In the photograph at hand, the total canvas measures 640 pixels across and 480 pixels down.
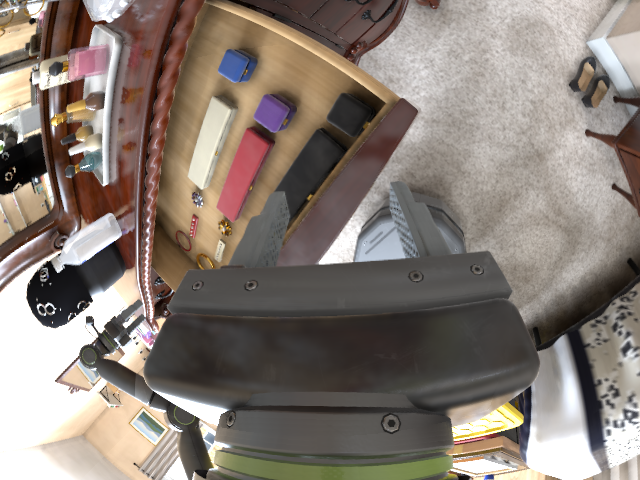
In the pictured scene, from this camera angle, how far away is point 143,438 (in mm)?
2434

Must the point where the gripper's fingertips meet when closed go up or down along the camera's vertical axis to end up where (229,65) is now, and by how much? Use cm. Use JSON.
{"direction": "up", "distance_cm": 24.0}

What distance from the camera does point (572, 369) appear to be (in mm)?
608

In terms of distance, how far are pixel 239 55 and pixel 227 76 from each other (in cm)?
3.9

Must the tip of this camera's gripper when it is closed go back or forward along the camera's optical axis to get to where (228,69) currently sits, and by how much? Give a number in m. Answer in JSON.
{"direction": "forward", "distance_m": 0.144}

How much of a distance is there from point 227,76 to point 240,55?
4.0cm

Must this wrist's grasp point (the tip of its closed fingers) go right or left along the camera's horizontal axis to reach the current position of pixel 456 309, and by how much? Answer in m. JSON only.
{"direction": "right", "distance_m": 0.024}

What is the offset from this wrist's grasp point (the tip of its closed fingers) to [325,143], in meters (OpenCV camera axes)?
(-0.004, -0.107, 0.168)

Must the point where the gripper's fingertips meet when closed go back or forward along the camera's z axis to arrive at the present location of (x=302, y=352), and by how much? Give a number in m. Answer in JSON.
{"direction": "back", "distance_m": 0.107}

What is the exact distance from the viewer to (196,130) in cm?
43.5

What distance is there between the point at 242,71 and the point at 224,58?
1.62 inches

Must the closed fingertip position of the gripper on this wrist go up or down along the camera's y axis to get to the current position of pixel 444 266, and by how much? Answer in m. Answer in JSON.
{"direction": "down", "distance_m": 0.035}

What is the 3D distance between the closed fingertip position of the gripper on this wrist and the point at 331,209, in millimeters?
100

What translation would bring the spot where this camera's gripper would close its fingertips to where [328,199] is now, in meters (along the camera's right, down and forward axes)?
(-0.003, -0.015, 0.095)

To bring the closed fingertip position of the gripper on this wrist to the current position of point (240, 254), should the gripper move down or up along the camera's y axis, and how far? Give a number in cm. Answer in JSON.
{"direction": "down", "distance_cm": 3.3}

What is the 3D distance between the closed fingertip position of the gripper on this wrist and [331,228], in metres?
0.113

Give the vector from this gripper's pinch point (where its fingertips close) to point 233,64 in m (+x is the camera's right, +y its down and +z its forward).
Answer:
(-0.143, -0.239, 0.137)

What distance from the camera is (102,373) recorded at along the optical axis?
396 millimetres

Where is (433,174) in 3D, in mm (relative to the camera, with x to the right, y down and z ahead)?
(516, -298, 1031)

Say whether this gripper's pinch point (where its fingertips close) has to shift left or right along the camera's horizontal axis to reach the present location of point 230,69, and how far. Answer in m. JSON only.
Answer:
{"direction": "left", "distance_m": 0.149}
